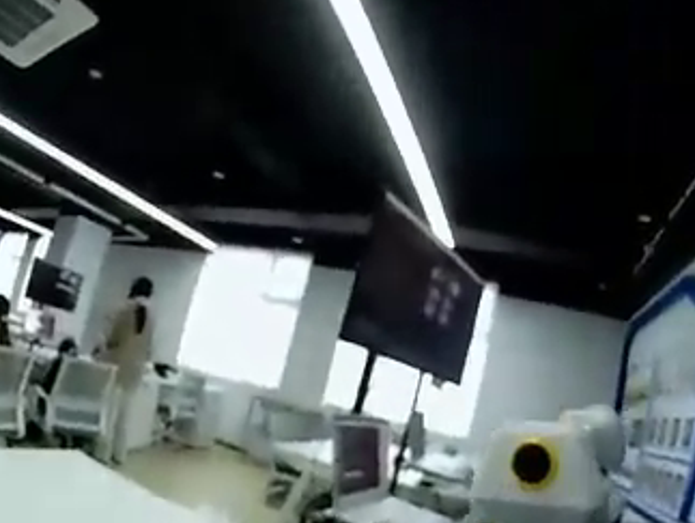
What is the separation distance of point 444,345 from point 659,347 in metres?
2.814

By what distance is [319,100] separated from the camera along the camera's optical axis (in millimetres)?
2677

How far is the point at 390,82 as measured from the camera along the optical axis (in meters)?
2.012

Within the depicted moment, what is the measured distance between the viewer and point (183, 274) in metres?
6.007

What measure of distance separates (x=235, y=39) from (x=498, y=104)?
144.9 centimetres

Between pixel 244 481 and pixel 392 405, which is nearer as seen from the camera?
pixel 244 481

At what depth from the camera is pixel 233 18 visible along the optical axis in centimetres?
202.5

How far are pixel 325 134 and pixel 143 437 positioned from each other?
3301 mm

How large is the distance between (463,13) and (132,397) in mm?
3646

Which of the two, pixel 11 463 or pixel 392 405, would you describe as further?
pixel 392 405

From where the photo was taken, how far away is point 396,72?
80.43 inches

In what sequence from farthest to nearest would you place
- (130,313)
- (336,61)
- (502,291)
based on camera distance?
(502,291) > (130,313) > (336,61)

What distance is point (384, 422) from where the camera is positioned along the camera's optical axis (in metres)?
1.279

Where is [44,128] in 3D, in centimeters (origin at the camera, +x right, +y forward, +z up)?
(-270.0, 330.7, 131.1)

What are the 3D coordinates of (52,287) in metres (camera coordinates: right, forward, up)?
(-2.413, 3.167, -0.109)

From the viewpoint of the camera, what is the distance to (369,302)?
0.990m

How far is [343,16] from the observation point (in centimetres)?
163.9

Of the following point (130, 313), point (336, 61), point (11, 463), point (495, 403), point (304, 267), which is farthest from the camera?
point (304, 267)

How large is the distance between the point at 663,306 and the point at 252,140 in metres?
3.527

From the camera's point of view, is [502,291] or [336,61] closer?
[336,61]

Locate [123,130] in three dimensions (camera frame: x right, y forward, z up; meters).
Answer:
(-1.826, 3.326, 1.137)

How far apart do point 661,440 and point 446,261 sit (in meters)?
2.412

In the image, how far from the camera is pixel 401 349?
109.4cm
